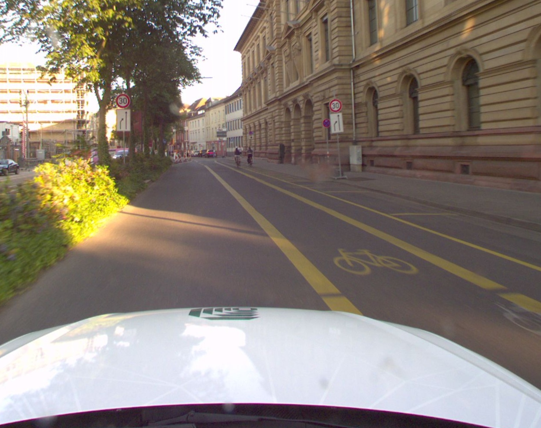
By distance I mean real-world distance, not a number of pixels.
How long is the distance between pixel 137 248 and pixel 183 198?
19.5ft

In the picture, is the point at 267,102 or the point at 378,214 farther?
the point at 267,102

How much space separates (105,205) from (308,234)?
4.75 m

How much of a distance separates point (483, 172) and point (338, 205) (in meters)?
5.87

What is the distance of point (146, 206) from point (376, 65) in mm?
14374

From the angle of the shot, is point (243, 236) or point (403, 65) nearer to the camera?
point (243, 236)

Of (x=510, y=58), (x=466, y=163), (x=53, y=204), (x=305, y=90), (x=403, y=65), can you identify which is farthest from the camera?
(x=305, y=90)

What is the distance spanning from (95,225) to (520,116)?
1184 cm

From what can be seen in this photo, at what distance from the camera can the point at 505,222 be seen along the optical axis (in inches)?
366

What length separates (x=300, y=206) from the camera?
1112 cm

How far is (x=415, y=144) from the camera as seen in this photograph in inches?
731

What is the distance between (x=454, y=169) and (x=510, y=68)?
3.90 m

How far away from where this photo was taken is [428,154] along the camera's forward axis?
16.9 metres

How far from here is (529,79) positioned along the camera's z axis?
12.2 m

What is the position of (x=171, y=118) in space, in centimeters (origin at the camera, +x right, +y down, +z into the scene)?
(-886, -830, 3559)

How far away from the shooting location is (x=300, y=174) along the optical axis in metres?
23.5

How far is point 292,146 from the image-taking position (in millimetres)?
35733

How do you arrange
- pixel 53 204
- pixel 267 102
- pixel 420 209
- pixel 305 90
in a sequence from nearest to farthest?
1. pixel 53 204
2. pixel 420 209
3. pixel 305 90
4. pixel 267 102

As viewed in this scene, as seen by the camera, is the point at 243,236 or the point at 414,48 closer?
the point at 243,236

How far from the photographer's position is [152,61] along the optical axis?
61.4 ft

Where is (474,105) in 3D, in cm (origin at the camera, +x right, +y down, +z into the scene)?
(711, -385, 1546)

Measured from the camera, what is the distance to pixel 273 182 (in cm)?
1837

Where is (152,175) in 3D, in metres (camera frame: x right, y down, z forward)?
(-5.68, -1.77, 19.43)
